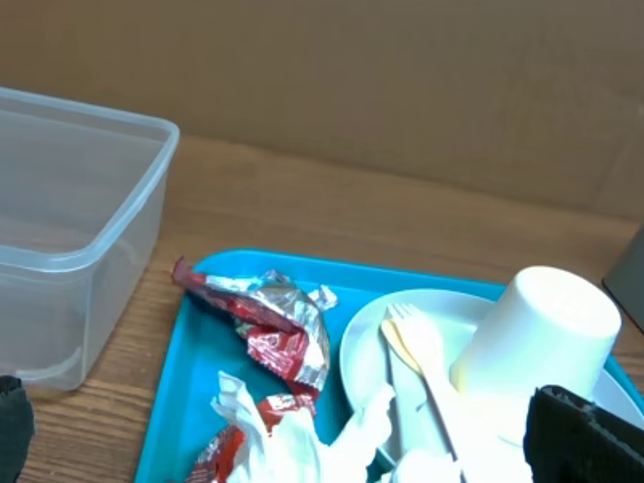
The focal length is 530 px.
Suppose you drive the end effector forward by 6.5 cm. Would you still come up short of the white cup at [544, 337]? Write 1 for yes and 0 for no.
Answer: 1
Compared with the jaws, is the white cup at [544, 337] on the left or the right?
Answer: right
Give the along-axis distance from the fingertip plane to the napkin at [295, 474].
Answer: 7.0 cm
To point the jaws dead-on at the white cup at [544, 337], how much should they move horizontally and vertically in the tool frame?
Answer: right 14.0 cm, down 10.4 cm
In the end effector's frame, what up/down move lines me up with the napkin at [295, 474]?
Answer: down 10.9 cm
